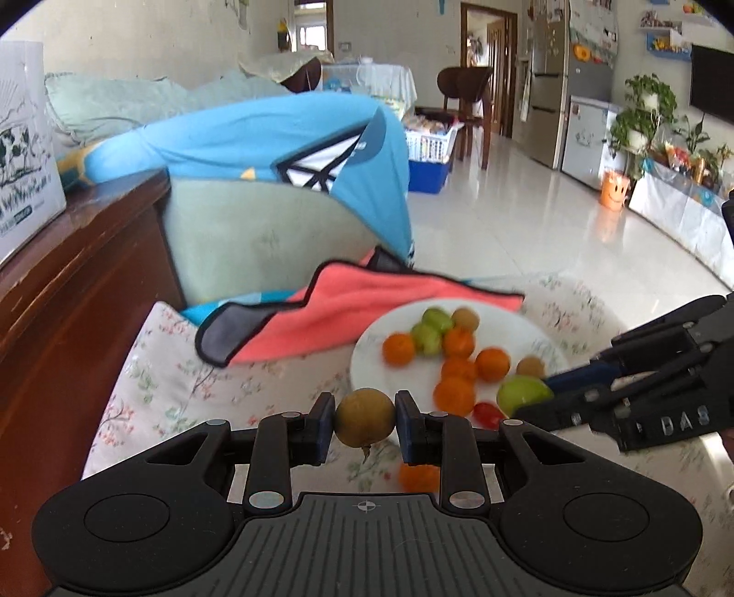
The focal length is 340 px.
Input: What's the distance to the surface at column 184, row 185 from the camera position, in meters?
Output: 0.351 m
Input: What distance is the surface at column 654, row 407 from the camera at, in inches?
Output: 3.8 in
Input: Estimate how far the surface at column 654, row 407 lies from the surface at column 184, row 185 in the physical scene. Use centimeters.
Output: 46.5 cm
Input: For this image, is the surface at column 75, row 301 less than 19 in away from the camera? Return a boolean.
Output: true
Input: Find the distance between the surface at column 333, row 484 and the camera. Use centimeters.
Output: 22.1 cm
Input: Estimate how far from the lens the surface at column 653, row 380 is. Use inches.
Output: 4.2 in
